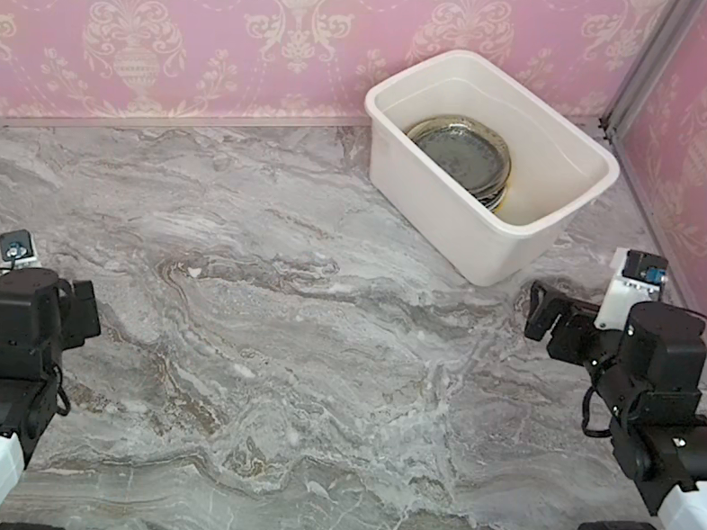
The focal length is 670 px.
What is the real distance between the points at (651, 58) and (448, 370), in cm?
64.8
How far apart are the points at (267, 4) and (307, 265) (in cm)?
42.2
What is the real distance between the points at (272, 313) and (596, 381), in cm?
44.3
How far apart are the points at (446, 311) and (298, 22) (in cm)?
51.7
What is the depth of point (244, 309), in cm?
99.5
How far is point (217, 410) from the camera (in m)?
0.90
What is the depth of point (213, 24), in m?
1.11
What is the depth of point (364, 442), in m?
0.87
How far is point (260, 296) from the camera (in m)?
1.01
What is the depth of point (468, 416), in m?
0.89
